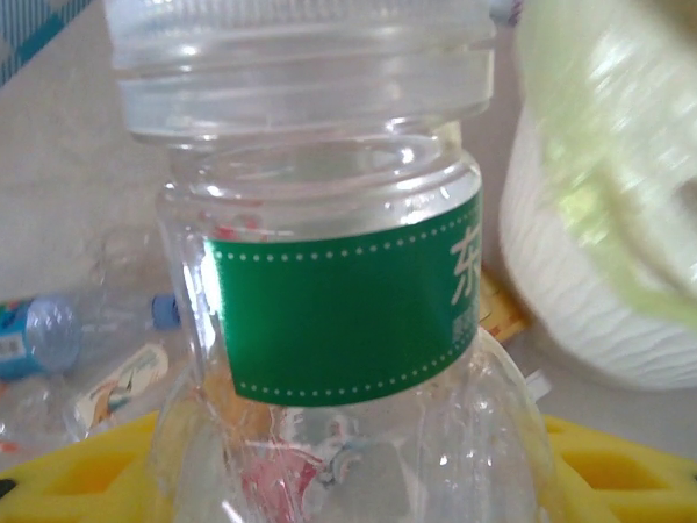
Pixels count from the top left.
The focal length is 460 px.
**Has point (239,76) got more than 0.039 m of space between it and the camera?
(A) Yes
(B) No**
(A) Yes

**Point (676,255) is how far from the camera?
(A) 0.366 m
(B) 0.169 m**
(B) 0.169 m

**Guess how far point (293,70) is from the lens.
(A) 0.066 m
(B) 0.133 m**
(A) 0.066 m

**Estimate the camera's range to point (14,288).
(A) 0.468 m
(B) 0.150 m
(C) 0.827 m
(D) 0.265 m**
(A) 0.468 m

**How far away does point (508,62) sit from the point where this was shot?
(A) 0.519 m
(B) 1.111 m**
(A) 0.519 m

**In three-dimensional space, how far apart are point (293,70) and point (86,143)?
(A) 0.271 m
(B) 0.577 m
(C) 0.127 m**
(B) 0.577 m

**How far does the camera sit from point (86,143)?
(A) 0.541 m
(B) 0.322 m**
(A) 0.541 m

